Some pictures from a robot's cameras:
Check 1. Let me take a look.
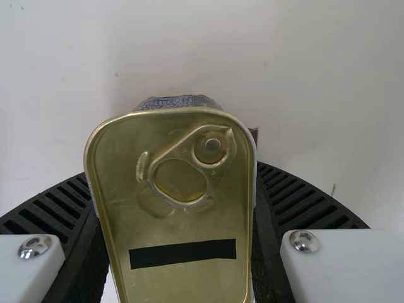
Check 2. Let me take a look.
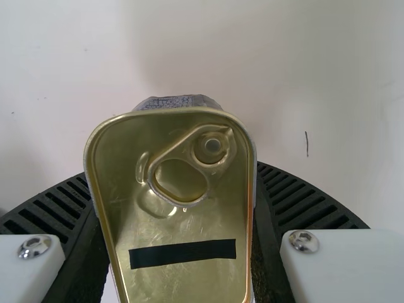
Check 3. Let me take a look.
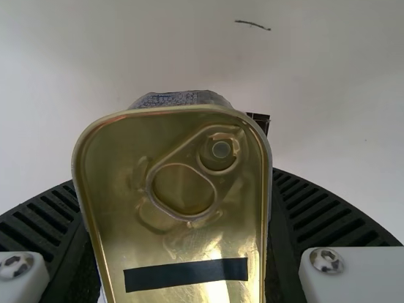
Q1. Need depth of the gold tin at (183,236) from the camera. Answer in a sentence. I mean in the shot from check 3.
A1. From the lens, the gold tin at (183,236) is about 86 mm away.

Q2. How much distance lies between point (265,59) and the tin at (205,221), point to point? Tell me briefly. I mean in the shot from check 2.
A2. Point (265,59) and the tin at (205,221) are 135 mm apart.

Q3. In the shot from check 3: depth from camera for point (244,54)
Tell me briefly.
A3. Point (244,54) is at a depth of 185 mm.

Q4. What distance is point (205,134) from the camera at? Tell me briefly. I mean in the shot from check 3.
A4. By my estimate, point (205,134) is 78 mm from the camera.

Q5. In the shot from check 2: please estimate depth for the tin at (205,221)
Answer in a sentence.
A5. The estimated depth of the tin at (205,221) from the camera is 86 mm.

